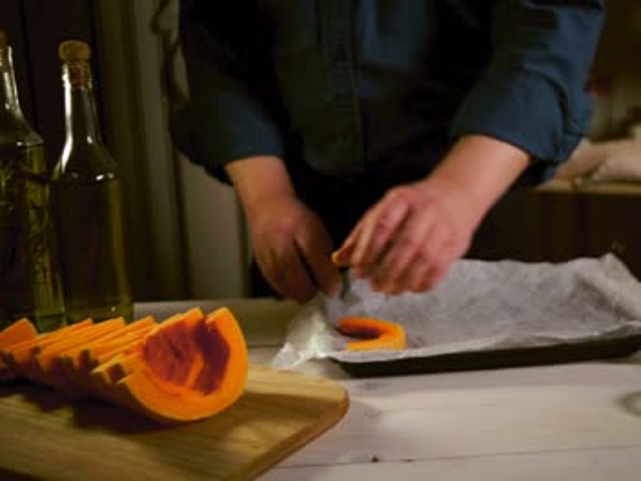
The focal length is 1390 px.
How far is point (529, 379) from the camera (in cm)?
144.6
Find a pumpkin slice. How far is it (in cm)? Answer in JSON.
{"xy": [186, 368], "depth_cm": 138.0}
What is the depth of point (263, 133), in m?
1.83
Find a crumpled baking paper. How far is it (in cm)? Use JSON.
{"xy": [487, 312], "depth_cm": 162.4}
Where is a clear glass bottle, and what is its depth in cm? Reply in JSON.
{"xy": [90, 204], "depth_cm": 149.4}
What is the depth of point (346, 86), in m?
1.83
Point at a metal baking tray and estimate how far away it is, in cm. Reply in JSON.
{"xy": [507, 356], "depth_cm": 147.6}
